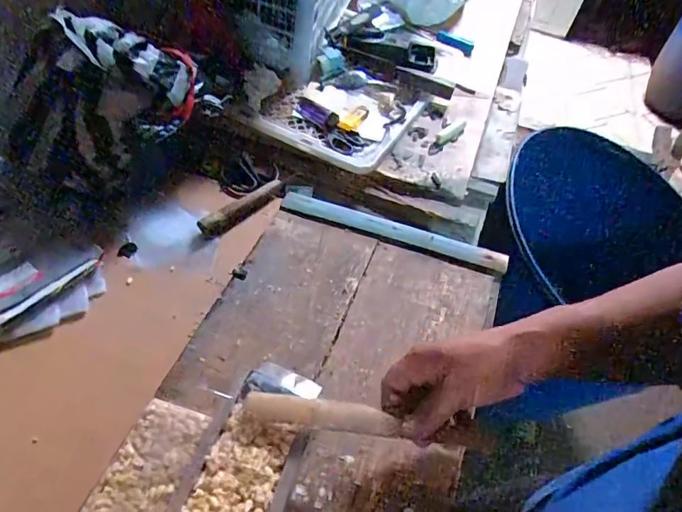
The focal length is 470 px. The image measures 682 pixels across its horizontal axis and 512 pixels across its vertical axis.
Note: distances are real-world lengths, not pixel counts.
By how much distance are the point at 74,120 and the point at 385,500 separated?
0.596m

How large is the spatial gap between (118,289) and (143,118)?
0.754ft

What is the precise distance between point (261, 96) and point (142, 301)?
420 millimetres

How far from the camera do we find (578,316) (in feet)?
1.293

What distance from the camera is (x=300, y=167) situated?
2.587 ft

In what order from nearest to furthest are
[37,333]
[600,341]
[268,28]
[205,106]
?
1. [600,341]
2. [37,333]
3. [205,106]
4. [268,28]

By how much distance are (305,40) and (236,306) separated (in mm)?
525

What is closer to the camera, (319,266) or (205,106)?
(319,266)

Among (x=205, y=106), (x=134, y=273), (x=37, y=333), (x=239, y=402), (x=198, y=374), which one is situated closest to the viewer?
(x=239, y=402)

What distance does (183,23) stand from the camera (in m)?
0.803

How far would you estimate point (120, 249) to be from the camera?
25.41 inches

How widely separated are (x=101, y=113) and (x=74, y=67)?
6.1 centimetres

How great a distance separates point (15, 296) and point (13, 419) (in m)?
0.141

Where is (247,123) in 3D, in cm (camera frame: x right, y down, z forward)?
(-15.5, -22.1, 79.1)

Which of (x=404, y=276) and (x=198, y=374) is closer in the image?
(x=198, y=374)

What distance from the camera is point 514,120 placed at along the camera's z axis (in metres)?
0.961

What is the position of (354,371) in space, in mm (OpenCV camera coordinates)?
(15, 126, 515)

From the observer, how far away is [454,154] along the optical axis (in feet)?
2.737

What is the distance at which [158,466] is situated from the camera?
1.322 ft

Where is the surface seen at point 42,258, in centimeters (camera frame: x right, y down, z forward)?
(-38.2, 0.3, 60.7)

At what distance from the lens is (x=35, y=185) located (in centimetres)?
64.1

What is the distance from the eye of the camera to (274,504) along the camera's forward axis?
402 mm

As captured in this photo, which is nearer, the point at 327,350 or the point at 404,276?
the point at 327,350
